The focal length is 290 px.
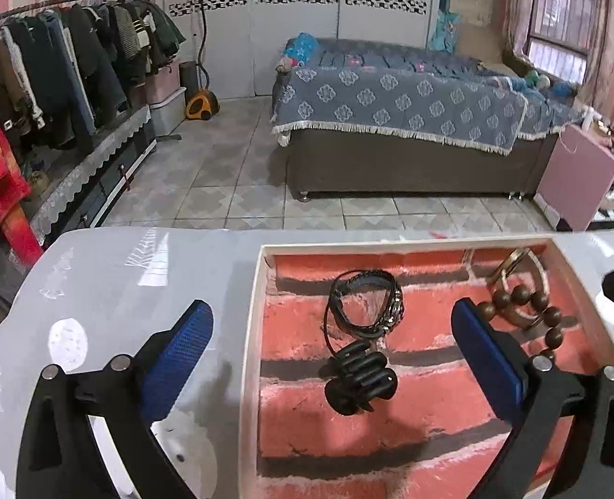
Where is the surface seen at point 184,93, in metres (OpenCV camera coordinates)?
(-1.273, -1.526, 2.446)

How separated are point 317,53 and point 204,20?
1.207 meters

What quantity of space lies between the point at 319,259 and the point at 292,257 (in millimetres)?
25

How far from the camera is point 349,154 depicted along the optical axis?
1.386m

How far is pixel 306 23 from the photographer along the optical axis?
7.851 feet

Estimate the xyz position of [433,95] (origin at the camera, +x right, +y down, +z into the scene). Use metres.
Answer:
(0.583, -0.714, 1.131)

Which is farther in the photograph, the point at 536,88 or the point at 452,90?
the point at 536,88

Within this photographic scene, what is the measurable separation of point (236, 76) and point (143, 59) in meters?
1.570

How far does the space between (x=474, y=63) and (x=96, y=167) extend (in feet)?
11.767

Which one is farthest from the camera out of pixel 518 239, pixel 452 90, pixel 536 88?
pixel 536 88

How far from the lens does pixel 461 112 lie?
1179mm

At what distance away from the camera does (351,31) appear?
243.9cm

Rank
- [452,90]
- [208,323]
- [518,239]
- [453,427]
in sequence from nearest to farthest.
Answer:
[208,323] → [453,427] → [518,239] → [452,90]

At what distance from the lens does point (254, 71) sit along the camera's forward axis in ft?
9.039

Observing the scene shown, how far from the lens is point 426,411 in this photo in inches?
7.11

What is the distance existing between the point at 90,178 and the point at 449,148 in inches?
80.32

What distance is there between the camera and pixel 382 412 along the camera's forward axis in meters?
0.185

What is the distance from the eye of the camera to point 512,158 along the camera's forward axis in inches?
53.70

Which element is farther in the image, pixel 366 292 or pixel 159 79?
pixel 159 79

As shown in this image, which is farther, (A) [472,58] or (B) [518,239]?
(A) [472,58]

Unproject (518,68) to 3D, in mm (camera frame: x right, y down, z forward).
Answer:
(2230, -1872, 2024)

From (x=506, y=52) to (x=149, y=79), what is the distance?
12.142 ft

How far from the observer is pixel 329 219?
1503mm
